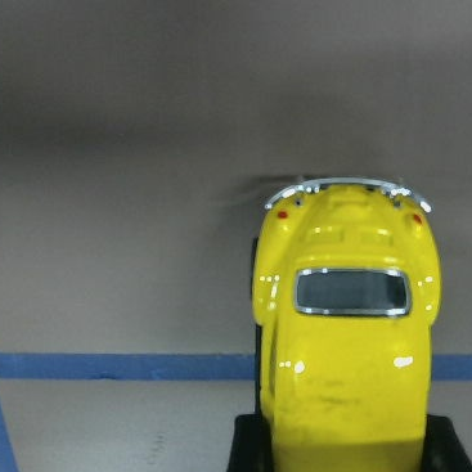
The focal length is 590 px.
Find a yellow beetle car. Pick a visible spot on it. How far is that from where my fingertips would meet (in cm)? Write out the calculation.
Where the fingertips would meet: at (340, 452), depth ≈ 16.0 cm
Yellow beetle car: at (346, 259), depth ≈ 13.5 cm
Ahead = object depth - fingertip depth = 13.5 - 16.0 = -2.5 cm
Right of the fingertips ≈ 0.0 cm
Down from the fingertips ≈ -5.3 cm
Total distance = sqrt(ahead^2 + right^2 + down^2) = sqrt((-2.5)^2 + 0.0^2 + (-5.3)^2) = 5.9 cm
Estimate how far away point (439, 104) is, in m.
0.157
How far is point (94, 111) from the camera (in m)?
0.159
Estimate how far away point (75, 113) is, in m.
0.160
